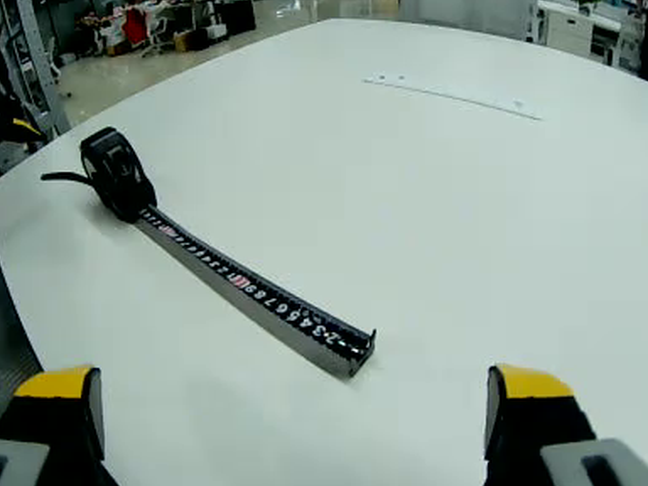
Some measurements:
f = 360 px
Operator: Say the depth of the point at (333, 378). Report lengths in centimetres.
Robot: 20.0cm
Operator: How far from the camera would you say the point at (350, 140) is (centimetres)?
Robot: 40.0cm
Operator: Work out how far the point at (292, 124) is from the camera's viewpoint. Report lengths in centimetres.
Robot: 44.3cm
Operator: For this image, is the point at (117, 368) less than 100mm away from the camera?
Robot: no
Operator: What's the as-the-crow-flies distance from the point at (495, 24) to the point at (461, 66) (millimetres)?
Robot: 559mm
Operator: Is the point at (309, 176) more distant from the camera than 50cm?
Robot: no
